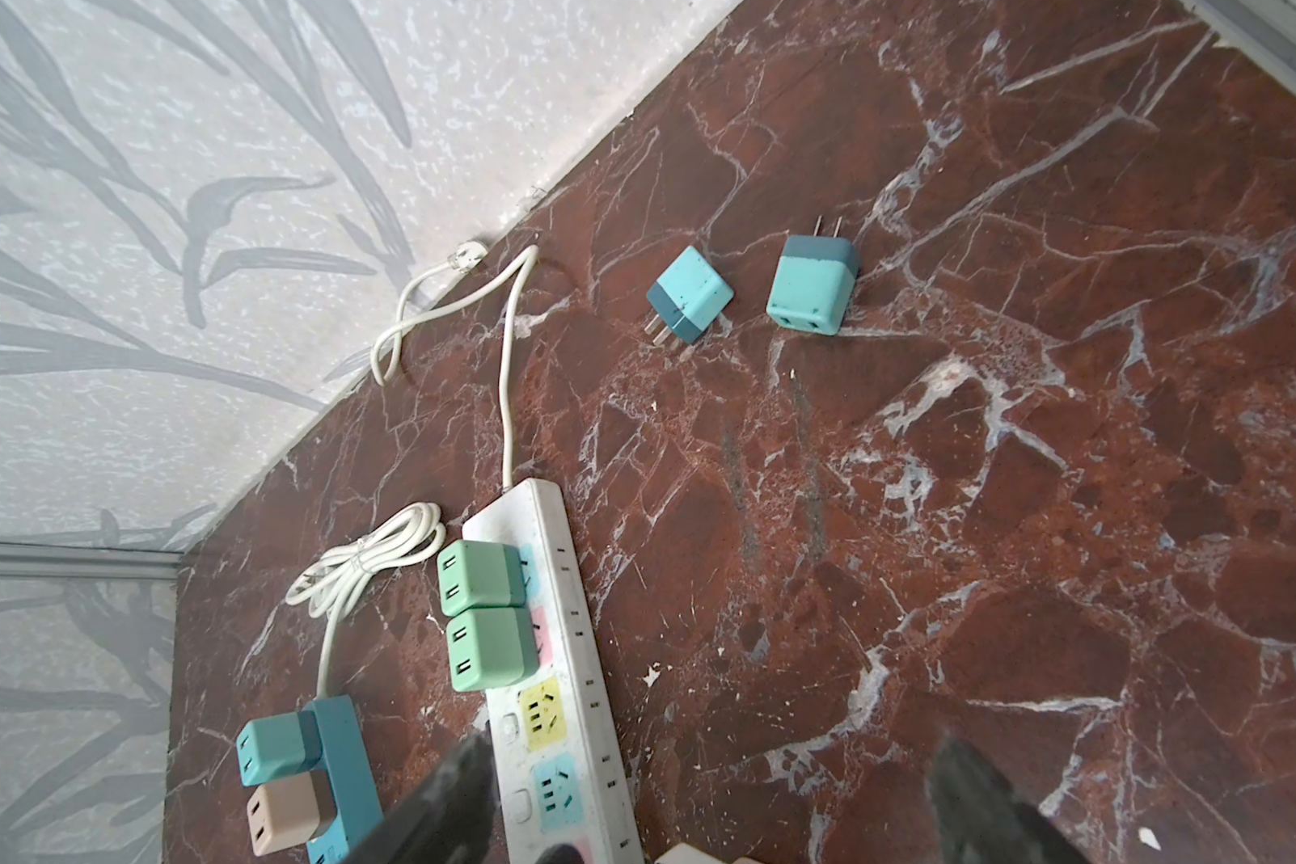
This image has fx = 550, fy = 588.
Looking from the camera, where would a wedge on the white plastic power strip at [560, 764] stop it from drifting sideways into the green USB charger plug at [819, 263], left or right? right
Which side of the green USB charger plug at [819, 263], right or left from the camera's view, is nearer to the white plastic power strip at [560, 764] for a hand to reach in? left
